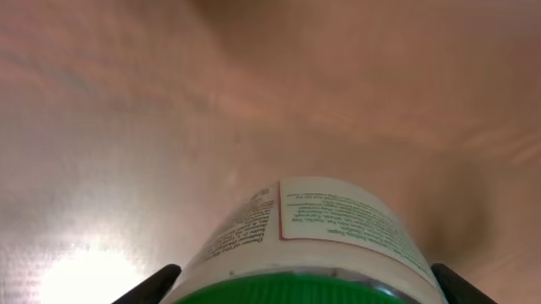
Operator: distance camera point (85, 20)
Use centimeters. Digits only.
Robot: 23.3
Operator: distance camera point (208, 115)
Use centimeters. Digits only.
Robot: 27.5
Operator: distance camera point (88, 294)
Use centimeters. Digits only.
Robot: 26.6
